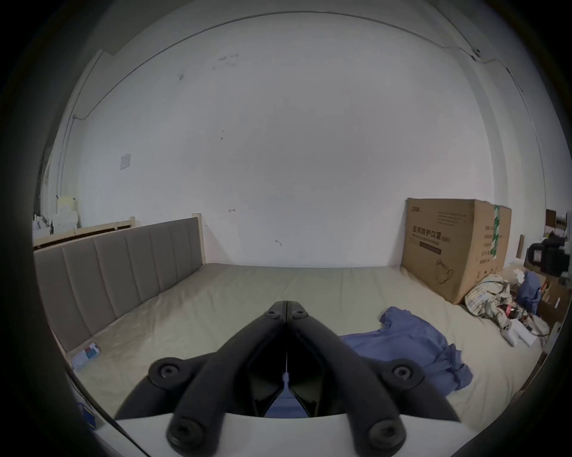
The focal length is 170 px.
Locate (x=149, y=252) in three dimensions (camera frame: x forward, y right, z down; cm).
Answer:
(65.8, -68.4, 11.8)

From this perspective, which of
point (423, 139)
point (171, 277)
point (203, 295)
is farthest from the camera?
point (423, 139)

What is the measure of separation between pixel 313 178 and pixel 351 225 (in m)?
0.41

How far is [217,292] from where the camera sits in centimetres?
77.4

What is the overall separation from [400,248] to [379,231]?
0.24 metres

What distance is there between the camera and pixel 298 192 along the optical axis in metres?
1.09

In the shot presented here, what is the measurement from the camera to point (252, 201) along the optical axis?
113.3 cm

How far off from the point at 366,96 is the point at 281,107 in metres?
0.65

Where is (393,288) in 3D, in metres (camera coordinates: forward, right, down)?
(0.754, 0.575, 0.319)

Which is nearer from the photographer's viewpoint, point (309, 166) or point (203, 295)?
point (203, 295)

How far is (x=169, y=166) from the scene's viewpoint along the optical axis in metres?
1.15

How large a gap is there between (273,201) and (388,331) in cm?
96.6

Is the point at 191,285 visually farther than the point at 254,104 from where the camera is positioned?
No

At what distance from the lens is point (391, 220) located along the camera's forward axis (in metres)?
1.06

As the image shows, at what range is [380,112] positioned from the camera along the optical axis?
0.93 metres

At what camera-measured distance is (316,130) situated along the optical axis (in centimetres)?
101.3

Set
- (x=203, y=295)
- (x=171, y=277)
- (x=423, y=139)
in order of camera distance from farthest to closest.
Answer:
(x=423, y=139) > (x=171, y=277) > (x=203, y=295)

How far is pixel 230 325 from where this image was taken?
535 mm

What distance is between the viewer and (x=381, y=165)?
100.2 cm

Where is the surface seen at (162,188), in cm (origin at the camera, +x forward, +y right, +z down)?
(118.4, -107.8, -35.1)

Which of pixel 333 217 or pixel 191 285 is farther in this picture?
pixel 333 217

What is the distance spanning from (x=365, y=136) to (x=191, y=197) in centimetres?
136.7

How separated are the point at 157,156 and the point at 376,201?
1.85m
